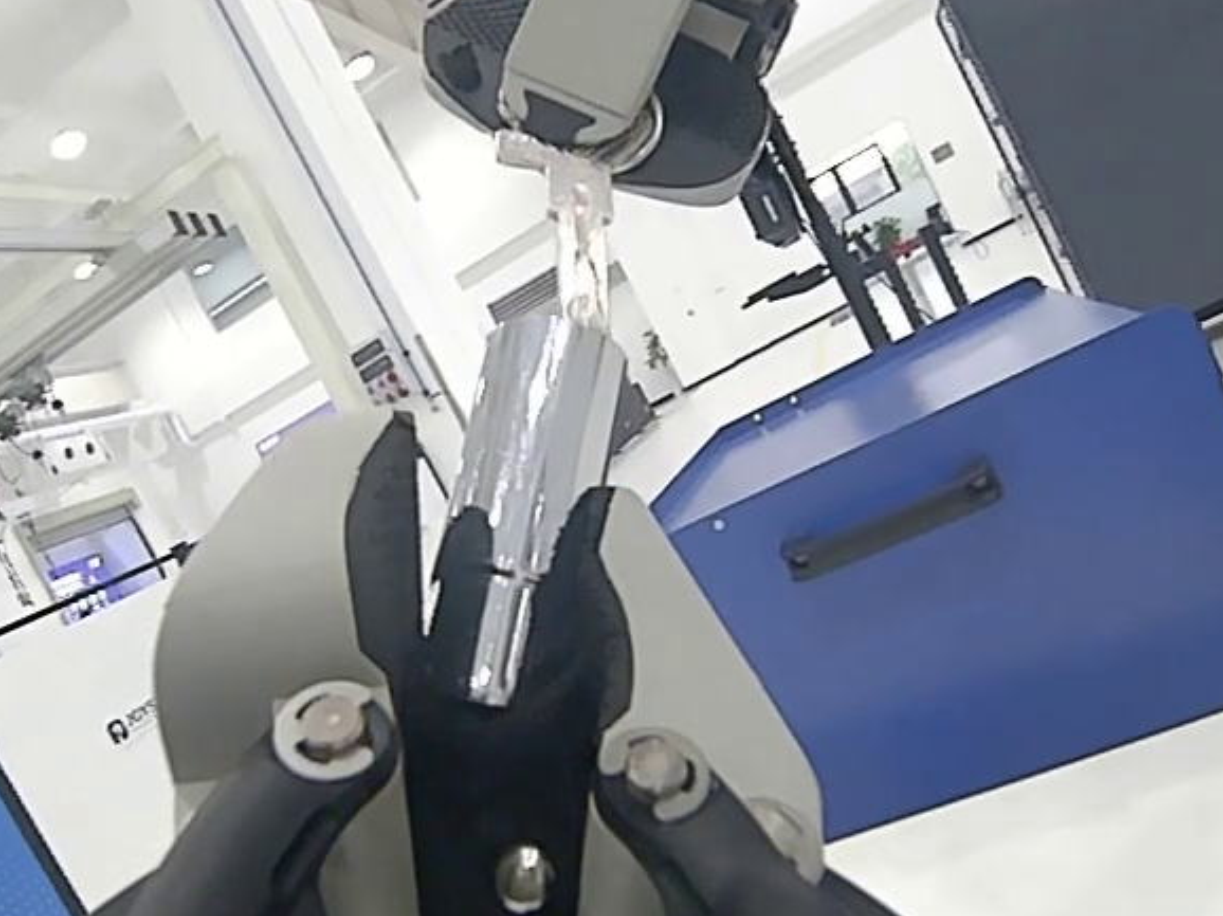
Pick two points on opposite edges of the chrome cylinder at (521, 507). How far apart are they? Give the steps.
True size ≈ 1.5 cm
Edges: (453, 492), (567, 518)
Size in the image = sqrt((567 - 453)^2 + (518 - 492)^2) = 117 px
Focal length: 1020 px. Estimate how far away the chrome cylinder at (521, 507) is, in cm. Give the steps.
Distance from the camera = focal length * true size / size in the image = 1020 * 1.5 / 117 = 13.1 cm
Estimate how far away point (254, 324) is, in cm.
753.4
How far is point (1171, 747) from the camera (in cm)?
55.2
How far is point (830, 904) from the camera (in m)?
0.082
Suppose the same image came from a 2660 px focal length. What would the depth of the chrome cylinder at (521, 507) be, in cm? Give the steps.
Distance from the camera = focal length * true size / size in the image = 2660 * 1.5 / 117 = 34.1 cm
